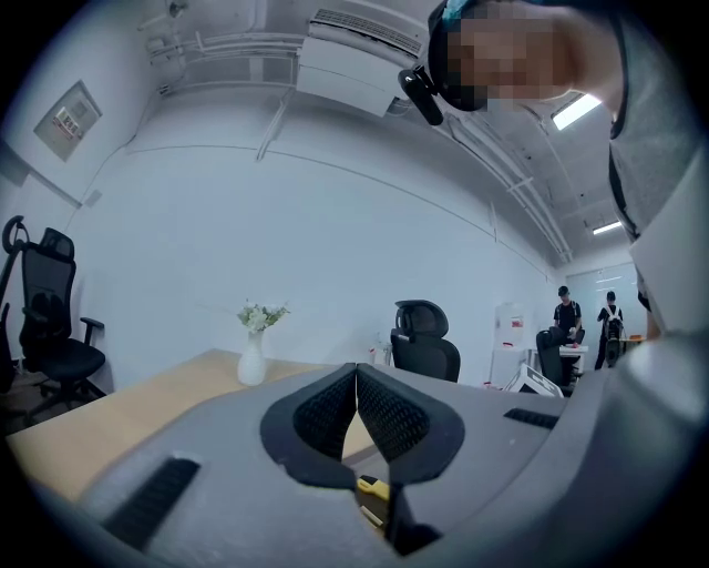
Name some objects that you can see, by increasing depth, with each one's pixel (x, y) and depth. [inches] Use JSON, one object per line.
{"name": "white vase", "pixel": [252, 365], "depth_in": 19.6}
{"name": "white flower bouquet", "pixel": [256, 317], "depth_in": 19.9}
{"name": "black office chair", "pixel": [419, 345], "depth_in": 26.6}

